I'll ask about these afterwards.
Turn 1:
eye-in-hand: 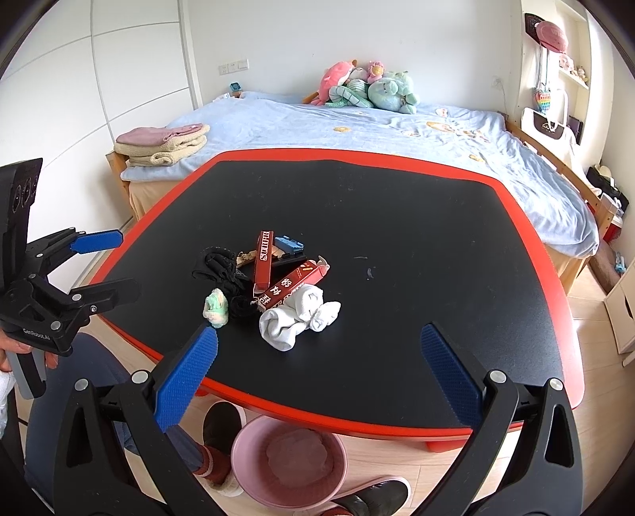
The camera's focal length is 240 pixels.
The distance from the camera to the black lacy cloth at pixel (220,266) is 230 millimetres.
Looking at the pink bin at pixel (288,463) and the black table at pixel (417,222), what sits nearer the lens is the black table.
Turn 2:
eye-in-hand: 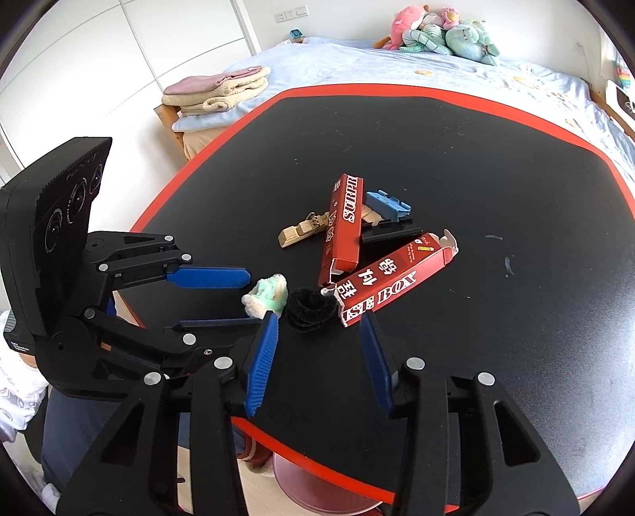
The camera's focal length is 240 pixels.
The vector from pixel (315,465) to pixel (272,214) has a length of 194 millimetres.
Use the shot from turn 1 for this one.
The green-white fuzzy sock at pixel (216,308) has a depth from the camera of 225 millimetres.
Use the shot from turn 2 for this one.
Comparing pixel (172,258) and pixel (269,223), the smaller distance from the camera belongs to pixel (172,258).
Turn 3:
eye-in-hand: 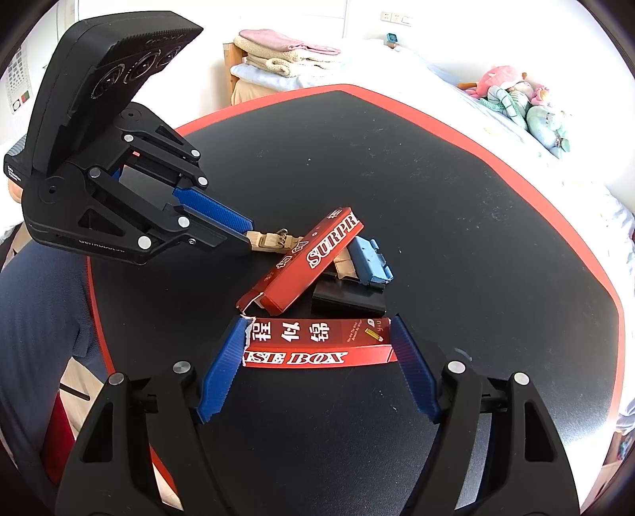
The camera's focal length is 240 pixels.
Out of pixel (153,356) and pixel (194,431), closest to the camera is pixel (194,431).
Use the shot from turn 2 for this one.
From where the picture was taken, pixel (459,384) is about 67 millimetres away.
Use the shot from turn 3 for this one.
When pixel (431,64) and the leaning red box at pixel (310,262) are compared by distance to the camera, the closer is the leaning red box at pixel (310,262).
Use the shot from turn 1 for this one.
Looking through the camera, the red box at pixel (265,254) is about 271 millimetres away.
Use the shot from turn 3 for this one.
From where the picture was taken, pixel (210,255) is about 159 millimetres away.
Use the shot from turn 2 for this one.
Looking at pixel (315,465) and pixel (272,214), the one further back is pixel (272,214).
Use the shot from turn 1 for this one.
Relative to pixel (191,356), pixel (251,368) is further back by 113 millimetres.
